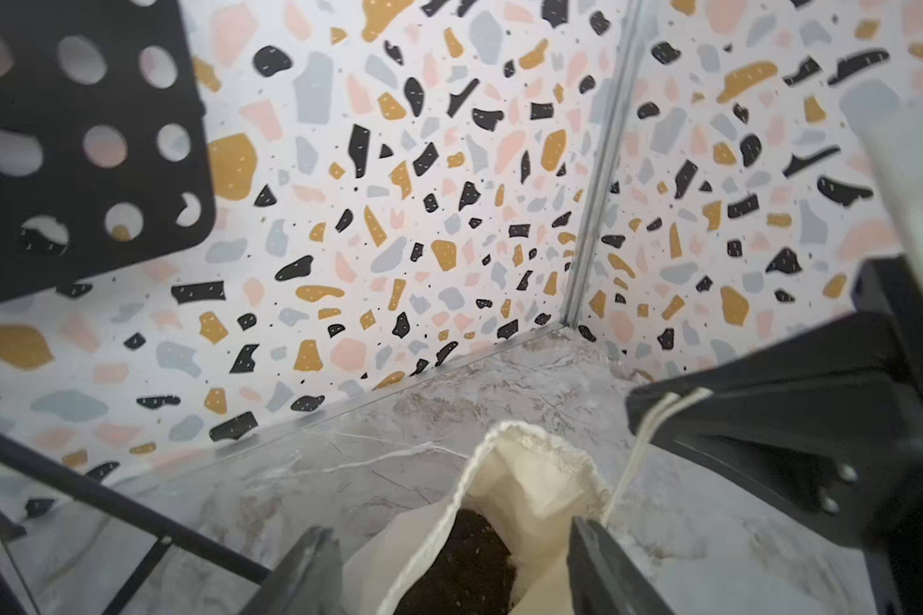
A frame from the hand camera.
Question: The white drawstring located at (673, 404): left or right of the hand? Return JSON.
Answer: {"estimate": "right"}

Question: Along the gripper's pointing direction, how far is the fingertip plane from the white drawstring located at (673, 404), in centimetres? Return JSON.
Answer: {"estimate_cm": 5.9}

